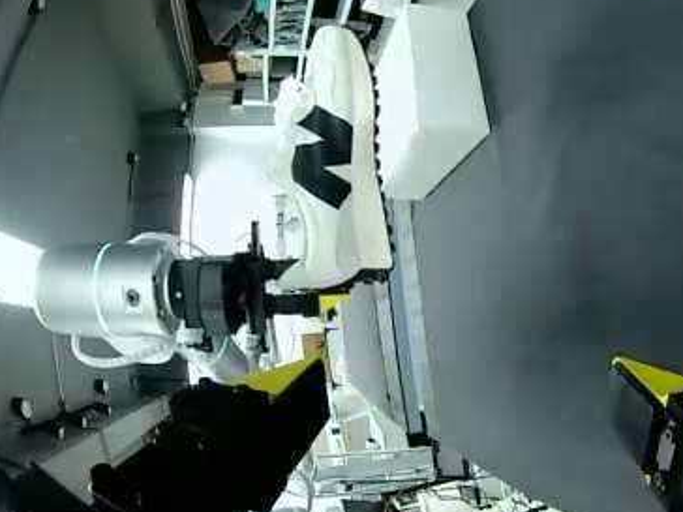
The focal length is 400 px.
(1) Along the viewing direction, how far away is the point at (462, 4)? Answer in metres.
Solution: The camera is 2.27 metres from the point at (462, 4).
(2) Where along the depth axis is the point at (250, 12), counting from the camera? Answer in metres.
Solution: It's about 3.22 metres away.
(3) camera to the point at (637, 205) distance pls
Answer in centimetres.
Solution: It's roughly 33 centimetres from the lens.
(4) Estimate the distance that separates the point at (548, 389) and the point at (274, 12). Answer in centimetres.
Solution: Just about 382 centimetres.
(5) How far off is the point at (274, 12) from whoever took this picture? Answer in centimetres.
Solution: About 323 centimetres from the camera.
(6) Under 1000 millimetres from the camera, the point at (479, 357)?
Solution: yes
